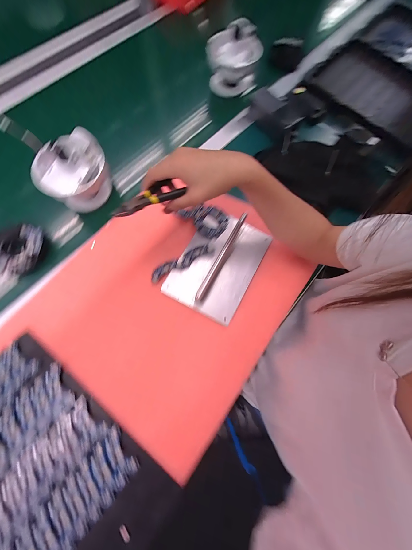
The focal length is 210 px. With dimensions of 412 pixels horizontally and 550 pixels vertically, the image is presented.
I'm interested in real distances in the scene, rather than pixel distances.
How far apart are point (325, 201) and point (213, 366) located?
1.421 ft

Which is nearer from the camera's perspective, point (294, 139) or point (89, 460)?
point (89, 460)

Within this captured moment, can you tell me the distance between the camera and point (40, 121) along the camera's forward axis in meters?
1.016

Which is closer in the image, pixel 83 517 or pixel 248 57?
pixel 83 517

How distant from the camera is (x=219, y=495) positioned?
18.92 inches

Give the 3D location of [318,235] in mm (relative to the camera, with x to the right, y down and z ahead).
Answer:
(184, -65, 345)

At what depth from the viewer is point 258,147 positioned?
0.498 meters

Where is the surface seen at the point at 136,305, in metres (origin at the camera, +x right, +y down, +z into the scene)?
(-0.141, 0.061, 0.428)

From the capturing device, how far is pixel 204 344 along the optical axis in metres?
0.432

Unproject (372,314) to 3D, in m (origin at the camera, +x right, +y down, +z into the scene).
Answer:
(0.185, 0.044, 0.234)

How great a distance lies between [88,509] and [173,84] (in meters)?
1.102

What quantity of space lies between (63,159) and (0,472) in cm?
49.7

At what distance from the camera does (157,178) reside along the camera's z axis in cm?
28.0

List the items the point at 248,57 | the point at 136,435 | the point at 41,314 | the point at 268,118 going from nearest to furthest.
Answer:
the point at 136,435, the point at 41,314, the point at 268,118, the point at 248,57

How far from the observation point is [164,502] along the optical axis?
434 millimetres

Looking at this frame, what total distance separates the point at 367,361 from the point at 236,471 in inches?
20.45

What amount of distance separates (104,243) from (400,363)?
456mm

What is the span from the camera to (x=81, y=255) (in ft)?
1.354

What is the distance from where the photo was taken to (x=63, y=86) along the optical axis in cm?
95.9

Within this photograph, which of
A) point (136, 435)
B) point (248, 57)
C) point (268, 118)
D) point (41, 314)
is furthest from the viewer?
point (248, 57)

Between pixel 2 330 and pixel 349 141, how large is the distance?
31.56 inches

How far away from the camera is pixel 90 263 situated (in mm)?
414

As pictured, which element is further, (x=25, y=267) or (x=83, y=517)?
(x=25, y=267)
